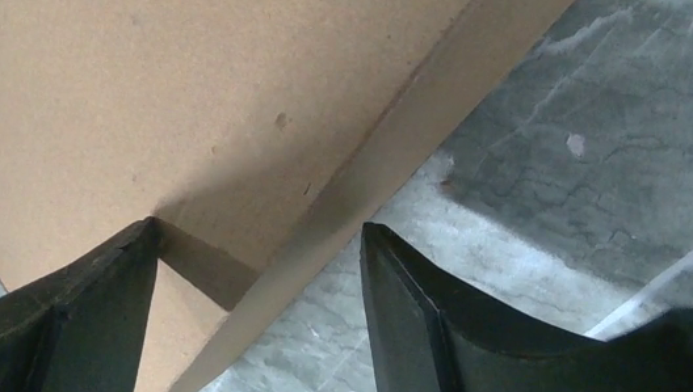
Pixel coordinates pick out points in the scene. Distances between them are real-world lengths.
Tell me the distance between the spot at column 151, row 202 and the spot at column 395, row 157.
0.062 meters
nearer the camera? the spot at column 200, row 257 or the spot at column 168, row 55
the spot at column 168, row 55
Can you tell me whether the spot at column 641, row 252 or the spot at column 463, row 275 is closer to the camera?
the spot at column 641, row 252
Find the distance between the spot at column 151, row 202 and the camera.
0.138 meters
